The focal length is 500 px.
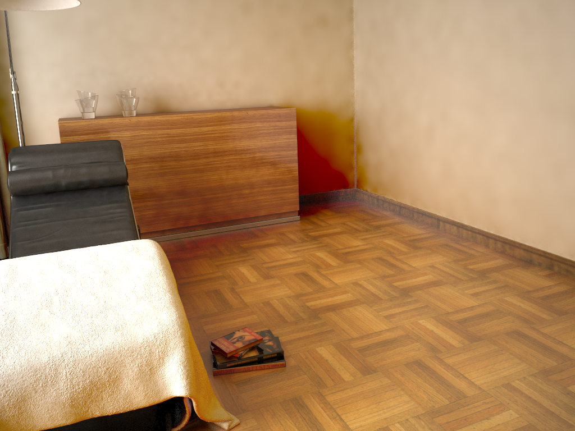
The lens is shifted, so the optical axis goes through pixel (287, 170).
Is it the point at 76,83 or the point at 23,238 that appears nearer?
the point at 23,238

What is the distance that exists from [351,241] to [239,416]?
74.6 inches

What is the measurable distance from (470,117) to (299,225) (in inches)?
58.1

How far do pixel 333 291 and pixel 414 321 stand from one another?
0.49 m

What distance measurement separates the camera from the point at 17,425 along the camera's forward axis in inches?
51.9

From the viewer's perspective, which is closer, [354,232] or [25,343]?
[25,343]

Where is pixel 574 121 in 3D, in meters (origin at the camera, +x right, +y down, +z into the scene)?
(1.49, -0.26, 2.57)

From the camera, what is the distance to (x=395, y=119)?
3.99 meters

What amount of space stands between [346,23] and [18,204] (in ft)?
9.94

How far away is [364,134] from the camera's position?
4.44 meters

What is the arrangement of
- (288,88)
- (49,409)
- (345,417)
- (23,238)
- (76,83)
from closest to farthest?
(49,409), (345,417), (23,238), (76,83), (288,88)

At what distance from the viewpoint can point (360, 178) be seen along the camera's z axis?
4.56 meters

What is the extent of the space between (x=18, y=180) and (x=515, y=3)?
2839 millimetres

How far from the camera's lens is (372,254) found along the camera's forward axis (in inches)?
124

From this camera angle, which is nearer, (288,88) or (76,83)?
(76,83)

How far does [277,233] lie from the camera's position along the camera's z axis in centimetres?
364

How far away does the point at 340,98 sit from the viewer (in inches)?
175

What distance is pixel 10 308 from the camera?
149cm

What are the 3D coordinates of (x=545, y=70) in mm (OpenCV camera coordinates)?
(1401, -546, 2693)

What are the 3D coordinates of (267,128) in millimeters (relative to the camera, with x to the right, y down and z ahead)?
(-155, -322, 3745)

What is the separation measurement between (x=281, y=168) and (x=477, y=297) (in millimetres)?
1813

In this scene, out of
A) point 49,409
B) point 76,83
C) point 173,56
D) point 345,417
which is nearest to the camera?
point 49,409

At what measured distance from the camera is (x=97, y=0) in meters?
3.56
